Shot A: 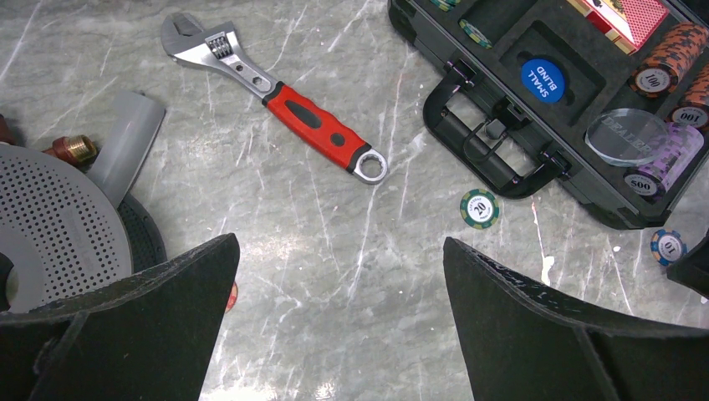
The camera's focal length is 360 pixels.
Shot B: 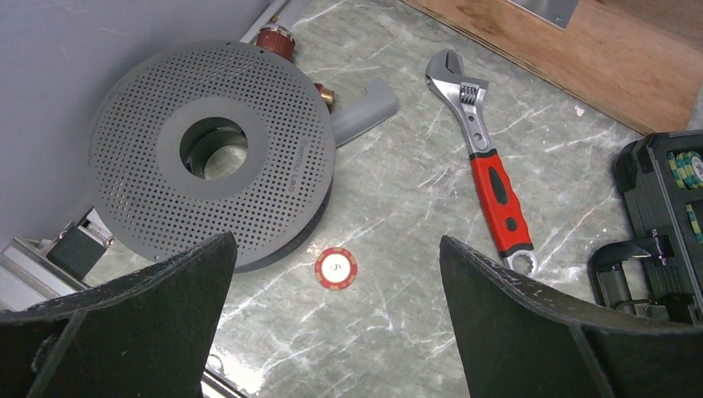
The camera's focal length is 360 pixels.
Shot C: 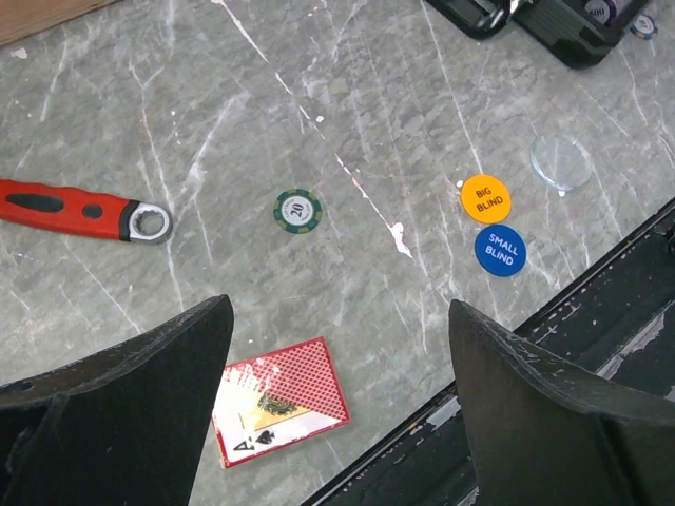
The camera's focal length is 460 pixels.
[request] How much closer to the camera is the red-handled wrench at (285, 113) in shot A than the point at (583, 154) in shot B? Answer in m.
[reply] 0.053 m.
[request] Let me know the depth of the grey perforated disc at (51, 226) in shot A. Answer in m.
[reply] 0.247 m.
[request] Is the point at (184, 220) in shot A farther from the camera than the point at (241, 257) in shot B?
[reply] Yes.
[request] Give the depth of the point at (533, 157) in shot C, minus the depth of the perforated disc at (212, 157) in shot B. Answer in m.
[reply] 0.083 m.
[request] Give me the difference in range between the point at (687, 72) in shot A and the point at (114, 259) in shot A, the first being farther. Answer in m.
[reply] 0.105 m.
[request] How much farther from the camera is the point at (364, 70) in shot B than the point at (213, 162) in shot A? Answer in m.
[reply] 0.057 m.
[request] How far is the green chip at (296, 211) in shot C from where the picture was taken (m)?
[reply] 0.387 m.
